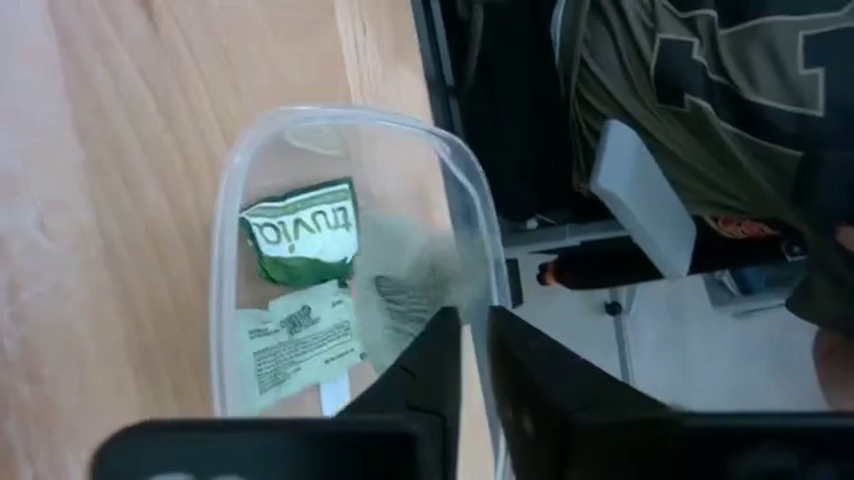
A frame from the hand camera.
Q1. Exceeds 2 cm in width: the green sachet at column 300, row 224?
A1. yes

